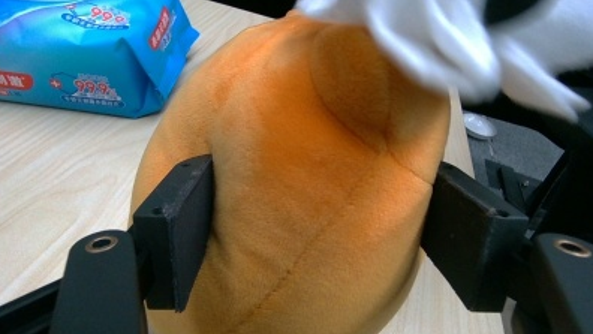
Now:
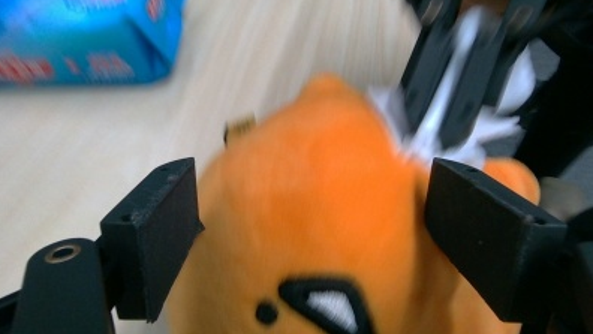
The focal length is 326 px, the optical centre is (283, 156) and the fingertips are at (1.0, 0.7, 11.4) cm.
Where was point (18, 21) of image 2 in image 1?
[7, 28]
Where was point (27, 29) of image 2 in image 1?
[15, 37]
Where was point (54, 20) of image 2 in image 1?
[47, 33]
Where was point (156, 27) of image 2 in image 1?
[156, 62]
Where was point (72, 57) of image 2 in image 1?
[58, 75]
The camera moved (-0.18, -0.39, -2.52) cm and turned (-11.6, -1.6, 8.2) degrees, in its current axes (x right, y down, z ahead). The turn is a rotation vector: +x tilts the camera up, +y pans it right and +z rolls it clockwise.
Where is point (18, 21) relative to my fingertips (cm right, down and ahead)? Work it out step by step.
Match in image 1: (7, 28)
Lens distortion: small
Without the rotation = (7, 28) rotated by (11.6, 1.6, -8.2) degrees = (-24, -6)
Shift in x = -24 - 18 = -42 px
Pixels from centre = -24 - 283 = -307 px
Depth = (focal length * move right - pixels from centre * move ahead) / shift = (326 * (-0.18) - (-307) * (-2.52)) / (-42) = (-58.68 - 773.64) / (-42) = -832.32 / (-42) = 19.8 cm
Right of the camera = (x - centre x) * depth / focal length = (18 - 283) * 19.8 / 326 = -16.1 cm
Down from the camera = (y - centre y) * depth / focal length = (21 - 156) * 19.8 / 326 = -8.2 cm
From the fingertips = (right, down, depth) - fingertips = (-16.1, -8.2, 19.8) - (1.0, 0.7, 11.4) = (-17.1, -8.9, 8.4) cm
Between the fingers? no
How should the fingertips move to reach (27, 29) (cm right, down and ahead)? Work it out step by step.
Match in image 1: (15, 37)
Lens distortion: small
Without the rotation = (15, 37) rotated by (11.6, 1.6, -8.2) degrees = (-12, 3)
Shift in x = -12 - 27 = -39 px
Pixels from centre = -12 - 283 = -295 px
Depth = (focal length * move right - pixels from centre * move ahead) / shift = (326 * (-0.18) - (-295) * (-2.52)) / (-39) = (-58.68 - 743.4) / (-39) = -802.08 / (-39) = 20.6 cm
Right of the camera = (x - centre x) * depth / focal length = (27 - 283) * 20.6 / 326 = -16.2 cm
Down from the camera = (y - centre y) * depth / focal length = (29 - 156) * 20.6 / 326 = -8.0 cm
From the fingertips = (right, down, depth) - fingertips = (-16.2, -8.0, 20.6) - (1.0, 0.7, 11.4) = (-17.2, -8.7, 9.2) cm
Between the fingers? no
